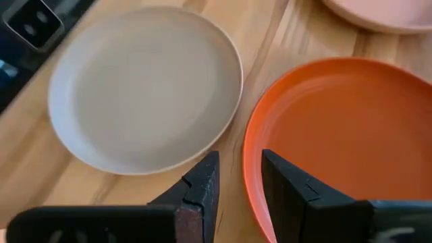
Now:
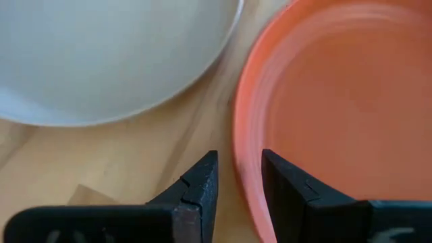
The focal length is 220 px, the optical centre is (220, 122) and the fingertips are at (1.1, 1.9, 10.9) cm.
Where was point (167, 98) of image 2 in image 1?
[201, 151]
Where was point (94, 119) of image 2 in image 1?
[149, 169]
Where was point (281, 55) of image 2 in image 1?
[274, 114]
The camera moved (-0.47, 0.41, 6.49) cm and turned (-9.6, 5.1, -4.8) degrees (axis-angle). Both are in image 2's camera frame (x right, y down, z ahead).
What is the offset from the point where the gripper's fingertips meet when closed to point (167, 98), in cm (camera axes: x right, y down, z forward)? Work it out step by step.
Match in image 1: (201, 151)
Lens distortion: small
Without the rotation = (201, 151) rotated by (9.6, -5.1, 4.8) degrees = (180, 112)
Shift in y = 112 - 98 = 14 px
Pixels from centre = 112 - 122 = -10 px
Depth = (focal length * move down - pixels from centre * move ahead) / shift = (220 * 0.41 - (-10) * 6.49) / 14 = (90.2 - (-64.9)) / 14 = 155.1 / 14 = 11.1 cm
Right of the camera = (x - centre x) * depth / focal length = (167 - 220) * 11.1 / 220 = -2.7 cm
Down from the camera = (y - centre y) * depth / focal length = (98 - 122) * 11.1 / 220 = -1.2 cm
Offset = (right, down, depth) - fingertips = (-2.7, -1.2, 11.1) - (1.1, 1.9, 10.9) = (-3.8, -3.1, 0.2) cm
Between the fingers? no
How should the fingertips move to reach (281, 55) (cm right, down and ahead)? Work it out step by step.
Match in image 1: (274, 114)
Lens distortion: small
Without the rotation = (274, 114) rotated by (9.6, -5.1, 4.8) degrees = (256, 81)
Shift in y = 81 - 55 = 26 px
Pixels from centre = 81 - 122 = -41 px
Depth = (focal length * move down - pixels from centre * move ahead) / shift = (220 * 0.41 - (-41) * 6.49) / 26 = (90.2 - (-266.09)) / 26 = 356.29 / 26 = 13.7 cm
Right of the camera = (x - centre x) * depth / focal length = (281 - 220) * 13.7 / 220 = 3.8 cm
Down from the camera = (y - centre y) * depth / focal length = (55 - 122) * 13.7 / 220 = -4.2 cm
Offset = (right, down, depth) - fingertips = (3.8, -4.2, 13.7) - (1.1, 1.9, 10.9) = (2.7, -6.1, 2.8) cm
Between the fingers? no
